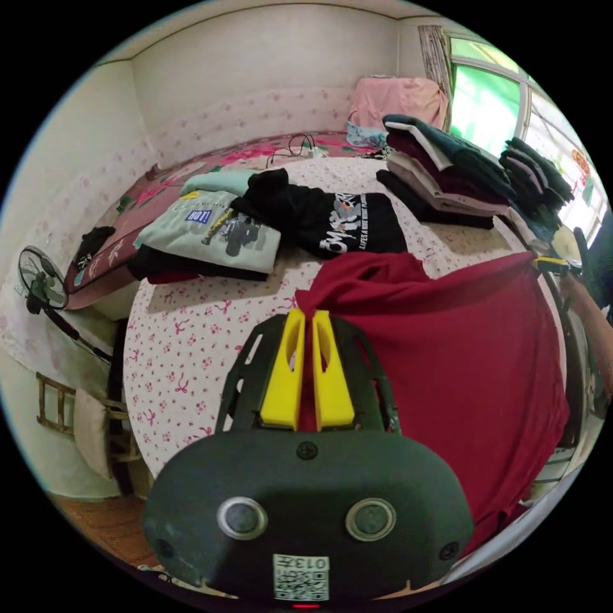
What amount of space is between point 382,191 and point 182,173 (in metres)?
1.817

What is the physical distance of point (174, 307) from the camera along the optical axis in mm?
305

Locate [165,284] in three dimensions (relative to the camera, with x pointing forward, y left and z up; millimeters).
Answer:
(337, 337, 63)

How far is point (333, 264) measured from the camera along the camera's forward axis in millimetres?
301

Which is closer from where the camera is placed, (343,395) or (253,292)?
(343,395)

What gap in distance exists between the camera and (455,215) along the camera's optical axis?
37.0 cm

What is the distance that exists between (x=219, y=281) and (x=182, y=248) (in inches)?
3.98

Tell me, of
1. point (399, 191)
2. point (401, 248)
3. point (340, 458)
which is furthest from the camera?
point (399, 191)

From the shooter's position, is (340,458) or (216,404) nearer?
(340,458)

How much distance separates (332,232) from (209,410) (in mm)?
379

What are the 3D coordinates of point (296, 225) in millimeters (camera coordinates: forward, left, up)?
(313, 24, 161)

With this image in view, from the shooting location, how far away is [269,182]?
250 millimetres

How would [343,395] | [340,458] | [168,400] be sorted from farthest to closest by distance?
1. [168,400]
2. [343,395]
3. [340,458]

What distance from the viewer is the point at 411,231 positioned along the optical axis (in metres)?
0.373

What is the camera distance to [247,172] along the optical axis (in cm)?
32.7

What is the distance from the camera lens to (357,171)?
1.850ft

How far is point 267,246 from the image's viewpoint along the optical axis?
10.87 inches

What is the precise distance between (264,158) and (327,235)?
1092mm

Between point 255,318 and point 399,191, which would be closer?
point 255,318

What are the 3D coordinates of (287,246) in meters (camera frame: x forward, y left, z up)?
(0.357, 0.046, 0.136)

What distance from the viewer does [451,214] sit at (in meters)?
0.366

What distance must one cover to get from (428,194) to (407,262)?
12.49 inches

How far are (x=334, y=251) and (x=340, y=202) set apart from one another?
170 mm
